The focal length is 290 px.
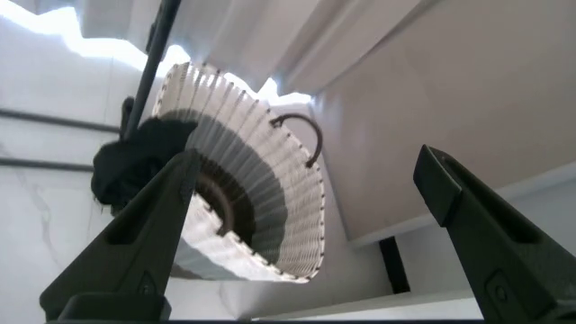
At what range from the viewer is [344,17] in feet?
3.661

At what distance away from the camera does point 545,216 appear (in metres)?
0.860

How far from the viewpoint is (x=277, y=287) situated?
0.999 metres

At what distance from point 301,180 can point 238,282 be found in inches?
16.87

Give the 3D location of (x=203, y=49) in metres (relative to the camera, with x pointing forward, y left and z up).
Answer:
(1.118, 0.319, 0.432)

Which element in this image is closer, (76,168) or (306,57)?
(76,168)

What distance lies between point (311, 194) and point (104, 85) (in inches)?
31.06

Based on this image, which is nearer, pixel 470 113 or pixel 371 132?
pixel 470 113

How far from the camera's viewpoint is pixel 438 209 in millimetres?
188

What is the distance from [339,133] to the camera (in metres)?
1.402

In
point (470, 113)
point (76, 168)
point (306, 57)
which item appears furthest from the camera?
point (306, 57)

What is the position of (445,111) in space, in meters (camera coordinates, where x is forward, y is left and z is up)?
(1.061, -0.582, 0.182)

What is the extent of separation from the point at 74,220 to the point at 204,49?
731 mm

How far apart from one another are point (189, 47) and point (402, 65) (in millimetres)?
870

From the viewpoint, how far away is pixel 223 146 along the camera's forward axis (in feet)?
2.772

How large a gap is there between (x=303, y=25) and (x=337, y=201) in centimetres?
77.0

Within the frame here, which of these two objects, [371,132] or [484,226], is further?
[371,132]

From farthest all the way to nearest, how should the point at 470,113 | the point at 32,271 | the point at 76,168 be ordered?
1. the point at 470,113
2. the point at 76,168
3. the point at 32,271

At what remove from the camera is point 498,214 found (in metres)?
0.147

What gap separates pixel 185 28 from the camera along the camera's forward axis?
1.038 meters

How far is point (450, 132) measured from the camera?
40.72 inches

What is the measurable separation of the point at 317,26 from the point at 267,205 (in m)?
0.748

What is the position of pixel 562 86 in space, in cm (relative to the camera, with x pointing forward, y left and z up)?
(82.3, -79.3, 21.2)
